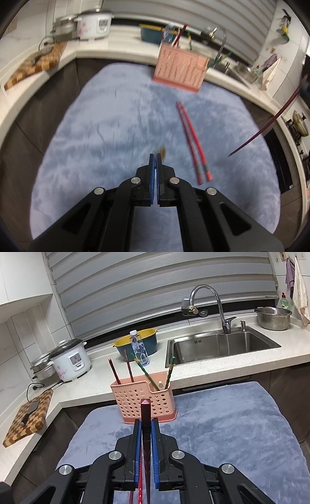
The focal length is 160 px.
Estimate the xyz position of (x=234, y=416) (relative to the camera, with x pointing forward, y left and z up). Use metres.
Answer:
(0.405, -0.225, -0.105)

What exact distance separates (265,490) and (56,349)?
3.805 ft

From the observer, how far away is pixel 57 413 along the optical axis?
70.3 cm

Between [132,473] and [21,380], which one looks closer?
[132,473]

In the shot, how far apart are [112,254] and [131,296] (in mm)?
366

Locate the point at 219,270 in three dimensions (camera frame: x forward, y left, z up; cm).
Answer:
(86.1, -45.2, 74.3)

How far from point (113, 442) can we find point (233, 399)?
404 millimetres

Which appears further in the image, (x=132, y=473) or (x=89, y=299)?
(x=89, y=299)

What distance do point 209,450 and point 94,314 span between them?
3.858 ft

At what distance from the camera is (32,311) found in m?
0.96

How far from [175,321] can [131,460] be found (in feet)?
3.82

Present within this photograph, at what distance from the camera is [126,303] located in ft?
3.46

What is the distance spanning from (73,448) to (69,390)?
1.467 feet

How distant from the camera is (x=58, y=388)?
92.7 cm

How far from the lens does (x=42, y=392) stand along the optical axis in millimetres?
977

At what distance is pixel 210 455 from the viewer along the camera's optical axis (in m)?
0.33

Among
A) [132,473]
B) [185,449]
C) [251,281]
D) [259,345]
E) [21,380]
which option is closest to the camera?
[132,473]

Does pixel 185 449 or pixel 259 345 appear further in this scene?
pixel 259 345

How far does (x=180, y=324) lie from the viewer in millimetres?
1099

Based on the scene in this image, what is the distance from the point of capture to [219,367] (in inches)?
22.57

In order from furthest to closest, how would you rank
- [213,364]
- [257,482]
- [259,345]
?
[259,345] > [213,364] > [257,482]

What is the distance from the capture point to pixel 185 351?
3.427 feet

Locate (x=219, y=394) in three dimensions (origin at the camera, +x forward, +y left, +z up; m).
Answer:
(0.514, -0.220, -0.055)
